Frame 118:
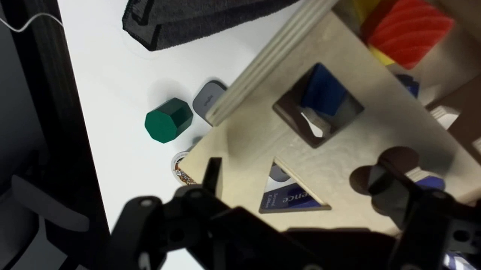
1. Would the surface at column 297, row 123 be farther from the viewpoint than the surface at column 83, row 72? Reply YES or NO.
NO
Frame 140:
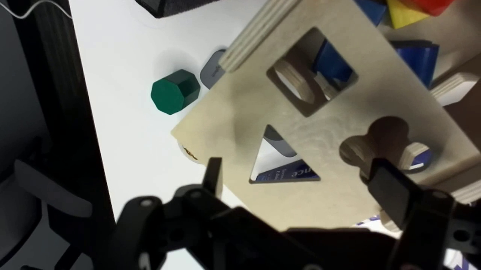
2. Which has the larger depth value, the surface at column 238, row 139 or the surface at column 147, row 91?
The surface at column 147, row 91, it's more distant.
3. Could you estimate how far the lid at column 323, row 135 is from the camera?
Estimated at 6.2 in.
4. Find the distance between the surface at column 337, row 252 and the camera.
It's 3.4 in away.
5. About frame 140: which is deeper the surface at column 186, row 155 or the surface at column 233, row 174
The surface at column 186, row 155 is deeper.
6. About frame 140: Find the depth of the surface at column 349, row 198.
Its depth is about 6.7 in.
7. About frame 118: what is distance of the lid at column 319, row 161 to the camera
Somewhere near 6.2 in.
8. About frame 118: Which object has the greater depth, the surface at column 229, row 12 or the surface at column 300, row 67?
The surface at column 229, row 12, by depth.
